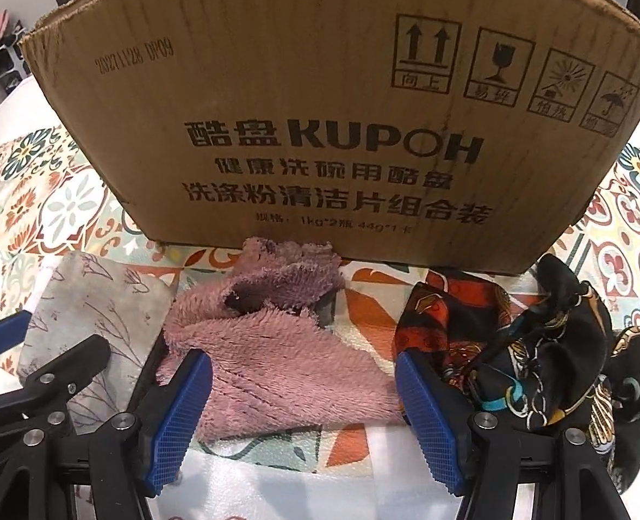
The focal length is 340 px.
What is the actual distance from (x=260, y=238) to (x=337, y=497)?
12.9 centimetres

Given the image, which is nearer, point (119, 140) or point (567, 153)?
point (567, 153)

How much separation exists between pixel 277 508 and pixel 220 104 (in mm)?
166

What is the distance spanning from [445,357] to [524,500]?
9.6cm

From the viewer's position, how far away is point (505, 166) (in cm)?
10.1

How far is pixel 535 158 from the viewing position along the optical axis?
0.309ft

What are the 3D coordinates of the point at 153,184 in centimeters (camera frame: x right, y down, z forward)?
(-7.6, -3.5, 13.8)

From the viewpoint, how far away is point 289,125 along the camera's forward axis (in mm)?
103

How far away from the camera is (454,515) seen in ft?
0.369

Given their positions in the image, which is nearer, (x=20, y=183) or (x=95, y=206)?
(x=95, y=206)

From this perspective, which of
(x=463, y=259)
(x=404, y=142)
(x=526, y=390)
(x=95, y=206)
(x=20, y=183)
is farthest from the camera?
(x=20, y=183)

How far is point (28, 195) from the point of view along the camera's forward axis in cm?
24.4

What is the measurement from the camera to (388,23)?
6.7 centimetres

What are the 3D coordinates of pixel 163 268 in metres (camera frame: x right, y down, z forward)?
(-0.094, 0.005, 0.187)

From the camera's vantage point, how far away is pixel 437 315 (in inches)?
5.40

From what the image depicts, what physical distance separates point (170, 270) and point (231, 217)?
6.1 centimetres

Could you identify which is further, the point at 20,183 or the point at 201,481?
the point at 20,183

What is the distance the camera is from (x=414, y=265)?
7.06 inches

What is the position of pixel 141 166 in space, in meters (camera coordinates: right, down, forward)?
(-0.077, -0.041, 0.128)

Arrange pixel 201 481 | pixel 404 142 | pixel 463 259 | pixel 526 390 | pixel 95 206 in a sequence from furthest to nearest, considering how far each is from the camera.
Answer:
pixel 95 206 > pixel 463 259 > pixel 201 481 > pixel 404 142 > pixel 526 390

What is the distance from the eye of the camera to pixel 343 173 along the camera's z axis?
120mm

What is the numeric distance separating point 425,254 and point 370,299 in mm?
37

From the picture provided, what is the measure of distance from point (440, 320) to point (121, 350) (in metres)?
0.151
